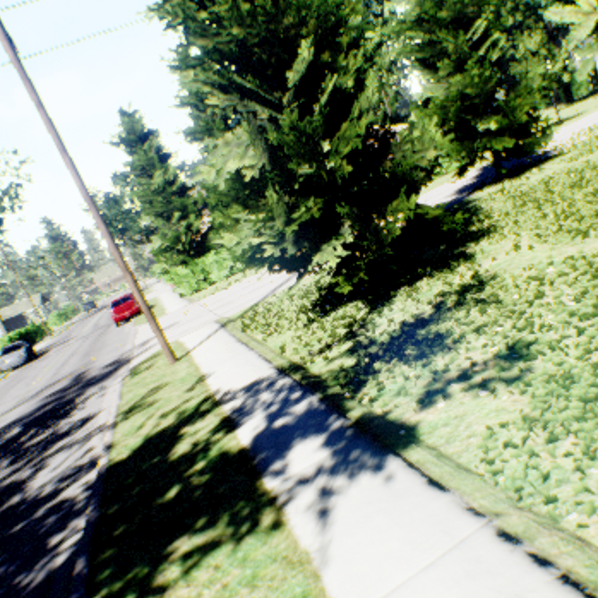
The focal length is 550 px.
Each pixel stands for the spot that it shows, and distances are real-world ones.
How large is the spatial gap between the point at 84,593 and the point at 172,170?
32432 mm

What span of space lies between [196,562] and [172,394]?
6628mm

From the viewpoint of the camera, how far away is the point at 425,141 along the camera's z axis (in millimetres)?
10317

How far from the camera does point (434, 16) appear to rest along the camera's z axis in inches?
765

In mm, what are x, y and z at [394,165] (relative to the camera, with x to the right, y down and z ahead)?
(1865, -2547, 10413)

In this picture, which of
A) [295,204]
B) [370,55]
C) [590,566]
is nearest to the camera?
[590,566]

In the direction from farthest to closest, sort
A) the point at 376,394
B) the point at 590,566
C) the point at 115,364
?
1. the point at 115,364
2. the point at 376,394
3. the point at 590,566

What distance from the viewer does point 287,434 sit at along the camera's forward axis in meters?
6.73

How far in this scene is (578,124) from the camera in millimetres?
31580

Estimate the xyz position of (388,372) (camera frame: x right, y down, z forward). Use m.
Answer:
(1.22, 1.00, 7.30)

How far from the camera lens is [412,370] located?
273 inches

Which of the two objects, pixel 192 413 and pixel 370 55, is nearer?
pixel 192 413

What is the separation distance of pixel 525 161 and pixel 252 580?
24.7m

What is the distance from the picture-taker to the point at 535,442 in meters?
4.44

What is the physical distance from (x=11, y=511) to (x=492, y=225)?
39.4 feet

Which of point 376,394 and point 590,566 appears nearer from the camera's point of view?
point 590,566

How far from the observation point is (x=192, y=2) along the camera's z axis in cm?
1018

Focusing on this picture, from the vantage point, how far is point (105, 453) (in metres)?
9.44

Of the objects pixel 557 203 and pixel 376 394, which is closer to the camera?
pixel 376 394

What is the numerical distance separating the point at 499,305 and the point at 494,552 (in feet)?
16.3

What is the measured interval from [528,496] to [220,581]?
8.28ft

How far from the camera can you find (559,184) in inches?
595

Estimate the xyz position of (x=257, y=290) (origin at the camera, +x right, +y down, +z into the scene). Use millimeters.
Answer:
(-1595, -327, 22429)
